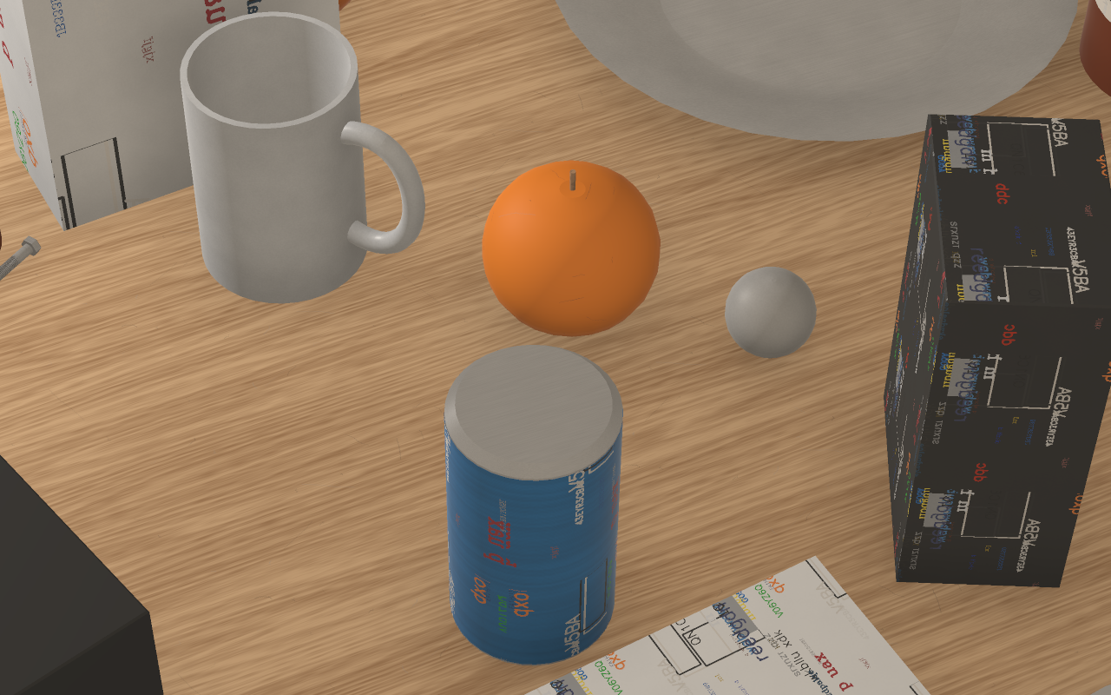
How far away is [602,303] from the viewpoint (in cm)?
109.3

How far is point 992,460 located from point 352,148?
0.312 meters

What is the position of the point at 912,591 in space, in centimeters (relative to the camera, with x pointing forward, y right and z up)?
(104.0, 14.5, -9.9)

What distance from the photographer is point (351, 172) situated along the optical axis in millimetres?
1116

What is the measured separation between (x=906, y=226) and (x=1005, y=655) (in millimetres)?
243

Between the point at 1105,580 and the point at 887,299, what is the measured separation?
0.175 metres

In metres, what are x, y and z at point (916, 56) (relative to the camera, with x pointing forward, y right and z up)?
(1.259, 0.177, 0.142)

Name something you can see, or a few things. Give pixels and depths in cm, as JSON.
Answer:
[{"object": "box", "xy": [999, 349], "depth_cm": 93.9}, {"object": "mug", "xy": [285, 173], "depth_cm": 108.8}]

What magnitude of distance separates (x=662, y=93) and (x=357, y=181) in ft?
0.557

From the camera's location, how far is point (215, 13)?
1.133 meters

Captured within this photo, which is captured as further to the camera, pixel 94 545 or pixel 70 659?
pixel 94 545

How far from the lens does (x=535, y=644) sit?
3.271 feet

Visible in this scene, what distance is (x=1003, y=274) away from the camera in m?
0.931

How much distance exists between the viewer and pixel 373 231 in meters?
1.136

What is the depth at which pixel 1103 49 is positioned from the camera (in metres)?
1.236

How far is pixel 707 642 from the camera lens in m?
0.991

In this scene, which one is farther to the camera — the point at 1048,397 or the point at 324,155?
the point at 324,155

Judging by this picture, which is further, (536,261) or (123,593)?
(536,261)
